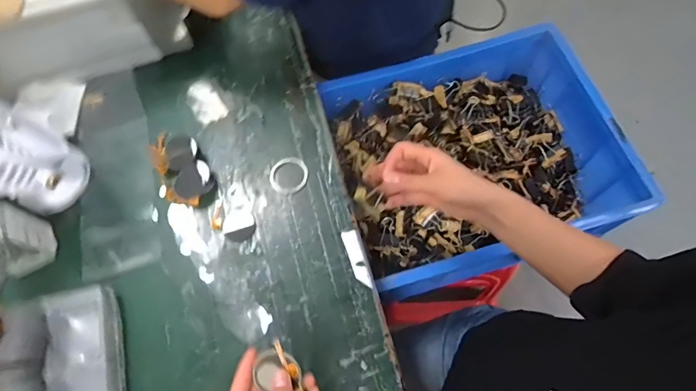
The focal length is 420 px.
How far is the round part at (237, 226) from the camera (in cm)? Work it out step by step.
Opposite edges: (222, 226), (256, 226)
Physical size ≈ 4.3 cm
Size in the image = 256 − 222 = 34 px
Distance from the camera = focal length × physical size / size in the image = 420 × 4.3 / 34 = 53.1 cm
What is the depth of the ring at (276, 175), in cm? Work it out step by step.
Opposite edges: (269, 175), (308, 175)
Physical size ≈ 5.2 cm
Size in the image = 308 − 269 = 39 px
Distance from the camera = focal length × physical size / size in the image = 420 × 5.2 / 39 = 56.0 cm
